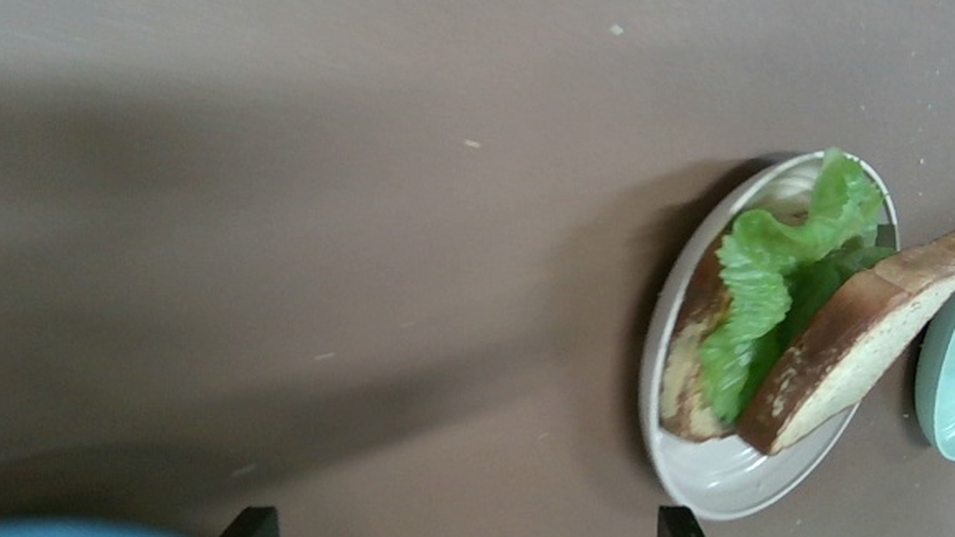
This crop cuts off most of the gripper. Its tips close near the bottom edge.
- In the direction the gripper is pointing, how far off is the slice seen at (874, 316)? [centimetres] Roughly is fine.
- 9 cm
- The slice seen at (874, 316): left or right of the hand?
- Right
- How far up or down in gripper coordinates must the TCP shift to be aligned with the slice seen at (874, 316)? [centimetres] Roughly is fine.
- 4 cm up
